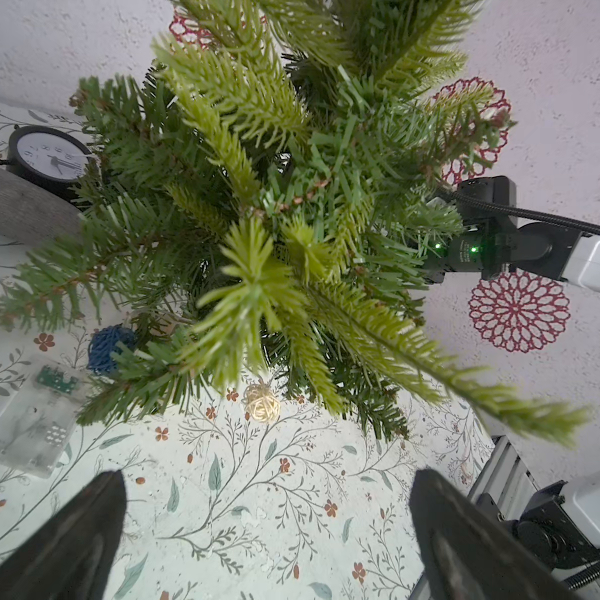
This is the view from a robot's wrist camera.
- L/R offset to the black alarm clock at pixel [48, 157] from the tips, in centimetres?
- Best guess: 25.8 centimetres left.
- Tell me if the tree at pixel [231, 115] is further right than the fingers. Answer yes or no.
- No.
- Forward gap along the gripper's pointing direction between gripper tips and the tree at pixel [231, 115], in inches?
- Looks like 2.4 inches.
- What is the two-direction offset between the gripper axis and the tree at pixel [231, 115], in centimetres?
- Shift 1.5 centimetres left and 8.8 centimetres up.
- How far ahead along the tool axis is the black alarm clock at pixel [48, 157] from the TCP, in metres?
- About 0.345 metres.
